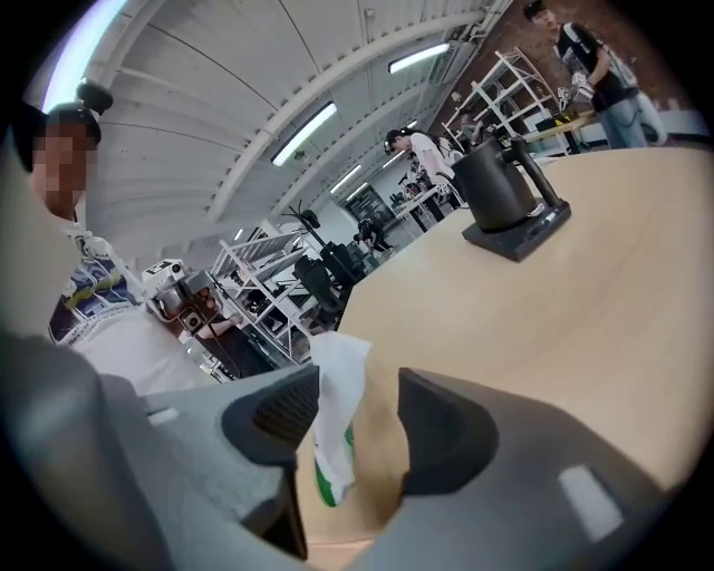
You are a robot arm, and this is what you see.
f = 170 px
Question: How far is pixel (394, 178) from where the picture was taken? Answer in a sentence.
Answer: Relative to the camera, pixel (394, 178) sits at a depth of 4450 mm.

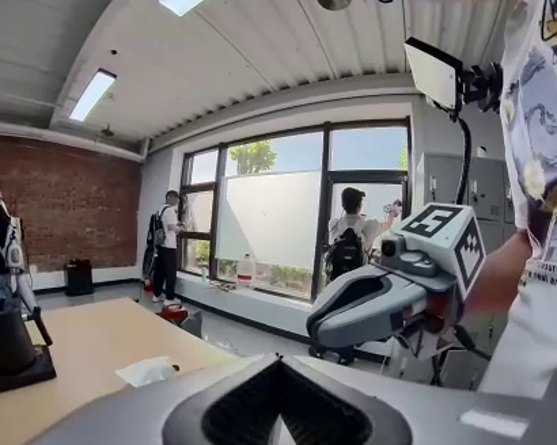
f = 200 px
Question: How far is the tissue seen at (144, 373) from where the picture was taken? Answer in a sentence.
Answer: Relative to the camera, the tissue seen at (144, 373) sits at a depth of 283 mm.

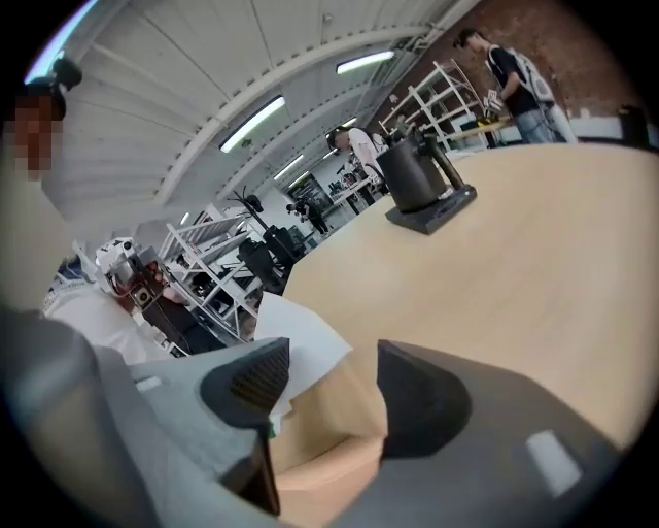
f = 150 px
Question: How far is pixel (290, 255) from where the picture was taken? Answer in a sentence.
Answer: Relative to the camera, pixel (290, 255) sits at a depth of 2014 mm.

